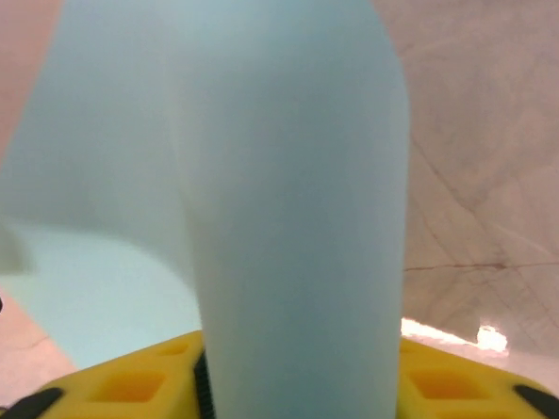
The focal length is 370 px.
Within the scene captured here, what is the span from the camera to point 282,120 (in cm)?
5.6

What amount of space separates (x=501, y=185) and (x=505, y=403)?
0.050 metres

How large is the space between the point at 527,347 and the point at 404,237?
42mm

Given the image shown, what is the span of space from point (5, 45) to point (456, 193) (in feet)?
0.497

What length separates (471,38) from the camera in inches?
3.20

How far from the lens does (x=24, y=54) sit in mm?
124

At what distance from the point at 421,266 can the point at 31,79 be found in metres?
0.140

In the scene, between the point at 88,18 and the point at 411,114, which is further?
the point at 88,18

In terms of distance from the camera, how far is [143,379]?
0.070 metres

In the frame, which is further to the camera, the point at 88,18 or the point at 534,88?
the point at 88,18

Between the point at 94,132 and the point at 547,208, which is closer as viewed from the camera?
the point at 547,208

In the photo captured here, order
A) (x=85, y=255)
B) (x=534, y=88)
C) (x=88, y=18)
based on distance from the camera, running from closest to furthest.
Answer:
(x=534, y=88), (x=88, y=18), (x=85, y=255)

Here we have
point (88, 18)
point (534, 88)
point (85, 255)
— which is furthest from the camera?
point (85, 255)

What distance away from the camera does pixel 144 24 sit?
107 mm

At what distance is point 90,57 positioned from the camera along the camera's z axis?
115 mm

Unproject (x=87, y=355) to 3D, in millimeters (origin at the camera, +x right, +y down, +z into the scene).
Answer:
(-81, 61, 154)

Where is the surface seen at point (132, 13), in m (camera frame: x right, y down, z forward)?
(-0.043, -0.057, 0.107)

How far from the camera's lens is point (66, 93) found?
122mm

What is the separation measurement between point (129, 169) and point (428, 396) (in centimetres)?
10.5

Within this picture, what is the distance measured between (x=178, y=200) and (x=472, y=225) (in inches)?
3.34

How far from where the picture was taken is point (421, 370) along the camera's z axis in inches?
2.70

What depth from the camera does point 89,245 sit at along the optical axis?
0.137 meters

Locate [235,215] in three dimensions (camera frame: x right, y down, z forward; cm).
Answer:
(-0.7, 0.1, 5.7)
